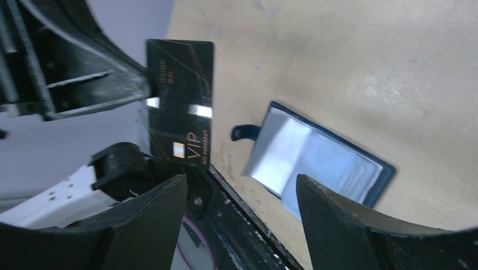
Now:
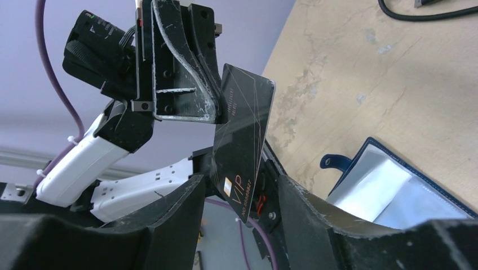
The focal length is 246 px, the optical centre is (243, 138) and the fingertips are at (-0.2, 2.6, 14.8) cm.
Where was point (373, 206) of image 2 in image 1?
[285, 166]
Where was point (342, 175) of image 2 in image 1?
[254, 143]
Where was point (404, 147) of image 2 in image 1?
[302, 104]
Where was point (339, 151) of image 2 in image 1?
[248, 120]
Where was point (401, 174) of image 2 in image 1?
[302, 130]
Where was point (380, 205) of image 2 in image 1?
[291, 163]
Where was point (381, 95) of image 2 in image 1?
[275, 59]
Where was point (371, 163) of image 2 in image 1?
[277, 126]
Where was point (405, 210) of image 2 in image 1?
[310, 161]
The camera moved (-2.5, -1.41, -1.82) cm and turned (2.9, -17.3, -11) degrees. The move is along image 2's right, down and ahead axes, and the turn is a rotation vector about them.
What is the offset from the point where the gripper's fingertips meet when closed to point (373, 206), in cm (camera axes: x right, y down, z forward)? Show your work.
Match in image 1: (285, 166)
Lens distortion: small, but the parallax is too slight for a reliable depth
Estimated depth ≈ 27.2 cm
Right of the camera = (x - centre x) · depth / focal length = (373 - 243) · 27.2 / 246 = 14.4 cm
Down from the camera = (y - centre y) · depth / focal length = (206 - 138) · 27.2 / 246 = 7.5 cm
From the fingertips = (right, down, depth) - fingertips = (14.4, 7.5, 27.2) - (-0.2, 2.6, 14.8) = (14.6, 4.9, 12.4) cm
Between the fingers? no
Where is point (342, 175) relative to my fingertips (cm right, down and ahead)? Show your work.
Match in image 1: (254, 143)
Lens distortion: small, but the parallax is too slight for a reliable depth
Estimated depth ≈ 32.6 cm
Right of the camera = (x - centre x) · depth / focal length = (342 - 243) · 32.6 / 246 = 13.1 cm
Down from the camera = (y - centre y) · depth / focal length = (175 - 138) · 32.6 / 246 = 4.9 cm
From the fingertips = (right, down, depth) - fingertips = (13.1, 4.9, 32.6) - (-0.2, 2.6, 14.8) = (13.3, 2.3, 17.8) cm
Between the fingers? no
